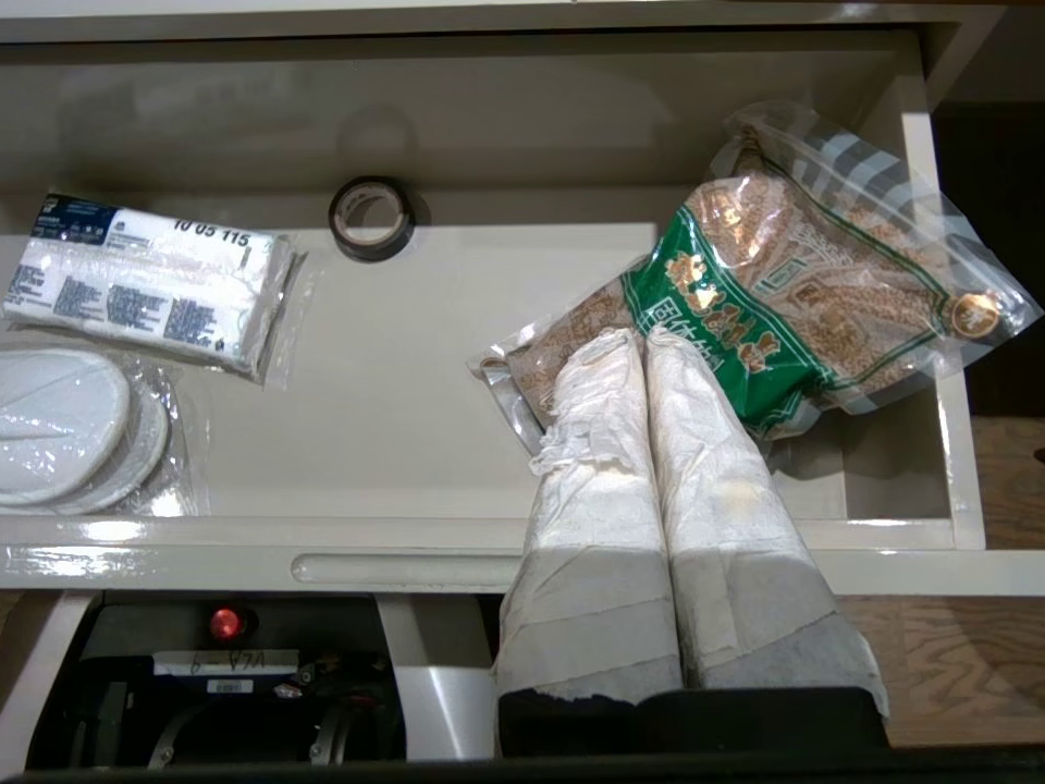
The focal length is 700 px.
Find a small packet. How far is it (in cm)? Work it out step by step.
Pixel: (147, 284)
Edge pixels: (23, 250), (279, 312)
Size in pixels = √((279 − 23)² + (312 − 250)²) = 263 px
Physical size ≈ 19.3 cm
Distance = focal length × physical size / size in pixels = 700 × 19.3 / 263 = 51.4 cm
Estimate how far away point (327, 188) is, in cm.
54.1
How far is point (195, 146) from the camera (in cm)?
48.0
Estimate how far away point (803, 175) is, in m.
0.411
